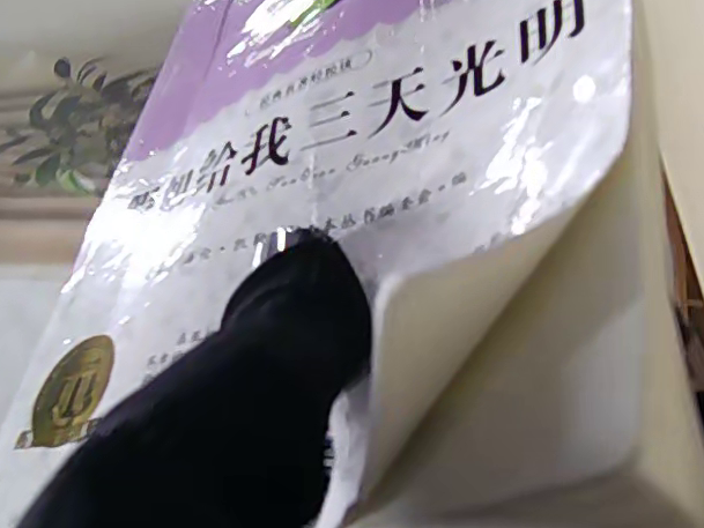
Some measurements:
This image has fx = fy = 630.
<question>which of the point at 6,102 and the point at 604,17 does the camera see from farther away</question>
<answer>the point at 6,102</answer>
<question>Where along the depth axis is the point at 291,343, counting from the camera? Answer in centimeters. Write numbers in words.</question>
<answer>eight centimetres</answer>
<question>Verify: the point at 352,126 has smaller depth from the camera than the point at 557,60. Return a boolean.</question>
<answer>false</answer>
<question>Need depth of the point at 480,53 from the camera. Answer in centimeters. Write numbers in words.</question>
<answer>twelve centimetres</answer>
<question>In three-dimensional space, how far apart are the point at 604,17 and the point at 291,343? Answer in centimeters. Write numbers in words.</question>
<answer>seven centimetres</answer>
<question>camera to the point at 53,230 distance pls
Answer in centimeters. Write numbers in words.</question>
<answer>seventy-one centimetres</answer>
